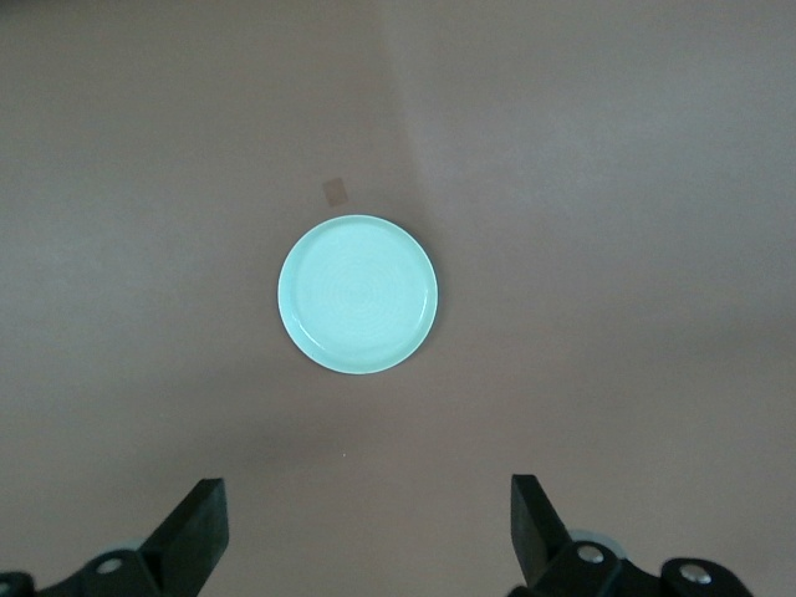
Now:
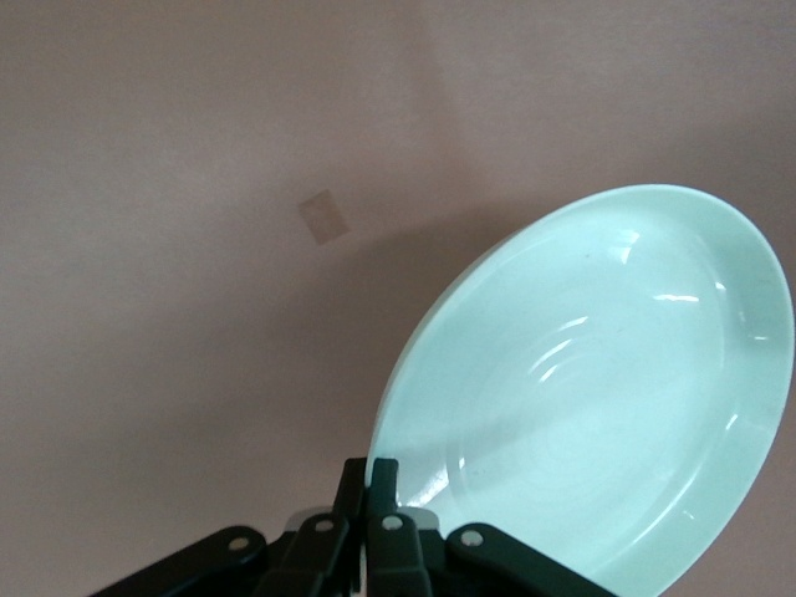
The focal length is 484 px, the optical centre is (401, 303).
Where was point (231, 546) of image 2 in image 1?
on the gripper
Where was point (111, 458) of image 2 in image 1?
[154, 339]
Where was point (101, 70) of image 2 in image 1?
[231, 97]
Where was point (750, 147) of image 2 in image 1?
[549, 183]
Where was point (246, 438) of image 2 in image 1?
[258, 328]
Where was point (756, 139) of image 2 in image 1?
[552, 180]
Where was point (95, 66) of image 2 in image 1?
[228, 95]
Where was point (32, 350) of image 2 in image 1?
[126, 253]
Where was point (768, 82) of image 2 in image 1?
[554, 155]
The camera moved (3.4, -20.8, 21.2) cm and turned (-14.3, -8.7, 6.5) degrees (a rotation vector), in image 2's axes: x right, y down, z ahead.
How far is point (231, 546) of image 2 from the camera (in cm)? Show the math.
Match in image 1: it moves with the camera, so can't triangulate
Depth by eye ≈ 10.7 cm
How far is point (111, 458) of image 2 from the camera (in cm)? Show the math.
Match in image 1: (154, 339)
Lens distortion: small
Corrected for the turn = (154, 339) rotated by (14.3, 8.7, -6.5) degrees = (238, 241)
Shift in y = 241 − 458 = -217 px
Pixels from centre = 241 − 303 = -62 px
Depth = (focal length × move down − pixels from centre × move ahead) ÷ shift = (484 × (-20.8) − (-62) × 21.2) ÷ (-217) = (-10067.2 − (-1314.4)) ÷ (-217) = -8752.8 ÷ (-217) = 40.3 cm
